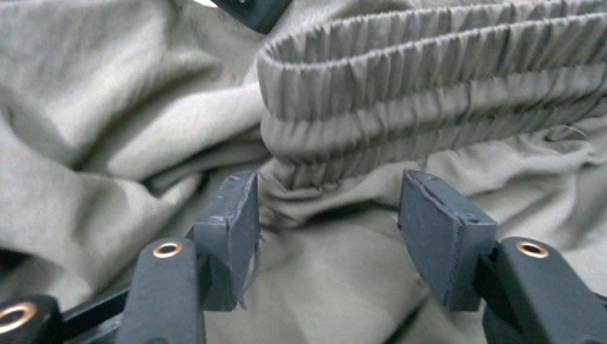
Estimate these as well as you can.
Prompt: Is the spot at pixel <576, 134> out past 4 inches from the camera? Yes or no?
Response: yes

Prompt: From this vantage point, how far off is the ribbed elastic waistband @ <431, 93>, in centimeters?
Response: approximately 12.8 centimeters

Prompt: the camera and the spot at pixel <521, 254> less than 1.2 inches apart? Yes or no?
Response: no

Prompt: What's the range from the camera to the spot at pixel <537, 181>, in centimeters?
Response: approximately 15.1 centimeters

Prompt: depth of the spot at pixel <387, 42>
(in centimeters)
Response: approximately 11.2 centimeters

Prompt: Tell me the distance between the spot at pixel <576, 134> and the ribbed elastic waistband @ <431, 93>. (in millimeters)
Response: approximately 99 millimeters

